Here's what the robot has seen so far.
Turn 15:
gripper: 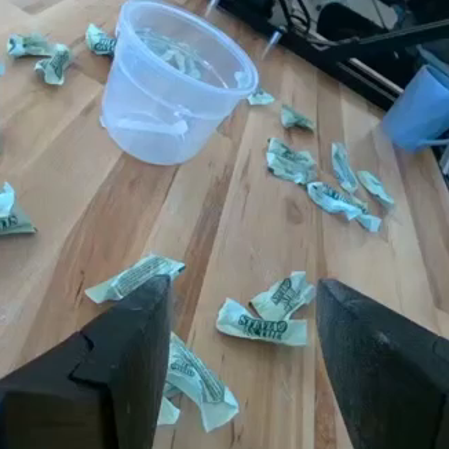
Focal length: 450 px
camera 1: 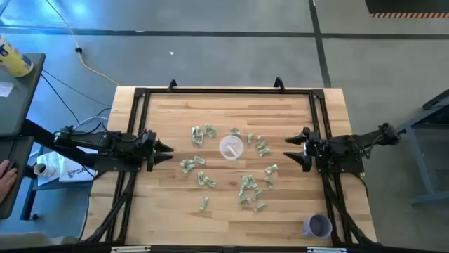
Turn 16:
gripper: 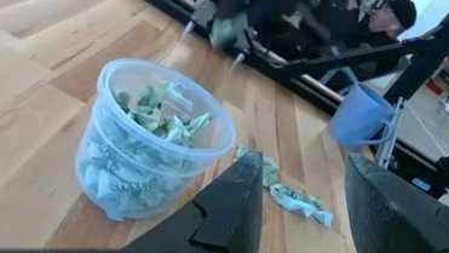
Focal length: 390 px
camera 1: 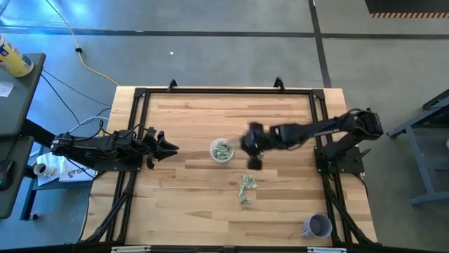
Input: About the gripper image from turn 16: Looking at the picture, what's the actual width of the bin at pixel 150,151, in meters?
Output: 0.115
